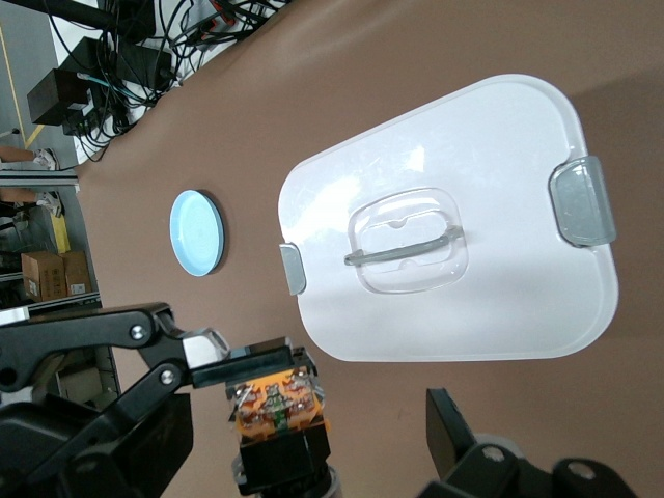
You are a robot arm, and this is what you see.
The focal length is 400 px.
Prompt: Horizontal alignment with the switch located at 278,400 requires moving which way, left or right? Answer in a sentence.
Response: To bring the tool in line with the switch located at 278,400, nudge it left.

